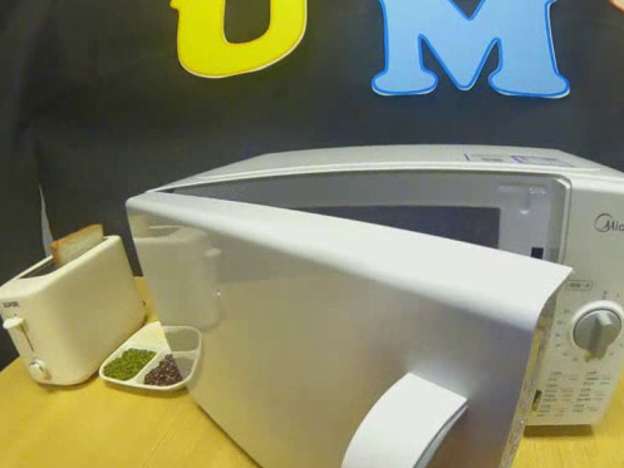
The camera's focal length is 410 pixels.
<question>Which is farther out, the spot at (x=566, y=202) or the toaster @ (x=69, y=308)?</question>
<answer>the toaster @ (x=69, y=308)</answer>
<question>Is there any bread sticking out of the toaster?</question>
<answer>Yes, a slice of bread is poking out of the top.</answer>
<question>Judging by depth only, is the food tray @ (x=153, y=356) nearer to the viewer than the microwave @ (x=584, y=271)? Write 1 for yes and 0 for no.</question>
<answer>0</answer>
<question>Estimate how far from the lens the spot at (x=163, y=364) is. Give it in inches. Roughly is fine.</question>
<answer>about 19 inches</answer>
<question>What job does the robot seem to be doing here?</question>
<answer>Probably opening or closing the microwave door.</answer>
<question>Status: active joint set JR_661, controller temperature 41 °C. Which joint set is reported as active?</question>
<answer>JR_661</answer>
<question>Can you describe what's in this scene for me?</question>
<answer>A silver-white microwave with its door partly open sits on a yellowish wooden surface, next to a cream toaster holding a slice of bread. Between them is a small white divided dish with green and dark bean-like bits in it. Behind everything is a dark backdrop with a yellow letter shape and a blue letter M.</answer>
